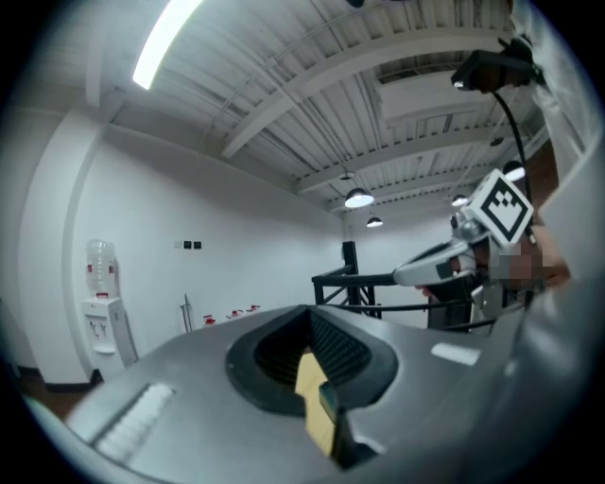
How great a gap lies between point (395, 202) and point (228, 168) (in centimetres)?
575.0

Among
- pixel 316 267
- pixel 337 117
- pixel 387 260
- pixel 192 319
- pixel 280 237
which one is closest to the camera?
pixel 192 319

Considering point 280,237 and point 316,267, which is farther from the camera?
point 316,267

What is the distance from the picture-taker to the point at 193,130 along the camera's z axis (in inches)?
49.38

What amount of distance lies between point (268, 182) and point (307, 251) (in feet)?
5.673

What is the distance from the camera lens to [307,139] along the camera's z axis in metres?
1.919

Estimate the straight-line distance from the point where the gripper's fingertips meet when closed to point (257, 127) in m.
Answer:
1.871

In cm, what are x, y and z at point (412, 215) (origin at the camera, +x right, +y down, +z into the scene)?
(413.2, -104.8, 469.1)

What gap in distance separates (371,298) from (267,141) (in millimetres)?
3640

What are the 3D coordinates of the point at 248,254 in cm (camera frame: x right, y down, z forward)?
(-82.0, 18.1, 195.9)

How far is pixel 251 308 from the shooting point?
5.675 ft

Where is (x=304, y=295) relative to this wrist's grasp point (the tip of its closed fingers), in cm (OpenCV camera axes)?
(-1.7, 111.2, 289.1)

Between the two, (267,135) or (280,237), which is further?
(280,237)

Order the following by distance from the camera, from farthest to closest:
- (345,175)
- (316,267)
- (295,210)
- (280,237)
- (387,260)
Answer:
(387,260)
(316,267)
(295,210)
(280,237)
(345,175)

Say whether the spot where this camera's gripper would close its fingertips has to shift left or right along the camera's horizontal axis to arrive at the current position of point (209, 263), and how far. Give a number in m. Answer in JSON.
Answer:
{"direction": "left", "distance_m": 1.132}

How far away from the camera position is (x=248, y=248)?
6.470 feet

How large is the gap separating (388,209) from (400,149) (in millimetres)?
3669

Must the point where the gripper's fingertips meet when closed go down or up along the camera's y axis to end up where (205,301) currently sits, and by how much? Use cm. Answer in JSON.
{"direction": "down", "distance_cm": 61.8}

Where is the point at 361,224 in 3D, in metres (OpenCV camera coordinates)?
(2.369, -0.746, 5.743)

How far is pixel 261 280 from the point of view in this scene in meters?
2.095

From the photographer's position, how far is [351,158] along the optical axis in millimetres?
2427

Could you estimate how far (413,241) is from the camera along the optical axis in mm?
4604

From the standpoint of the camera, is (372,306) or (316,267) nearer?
(372,306)

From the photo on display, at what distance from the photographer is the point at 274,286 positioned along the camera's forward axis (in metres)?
2.301

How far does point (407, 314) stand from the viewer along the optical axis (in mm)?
4021

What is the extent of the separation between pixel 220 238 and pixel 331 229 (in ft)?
11.962

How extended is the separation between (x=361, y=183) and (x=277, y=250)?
112.91 inches
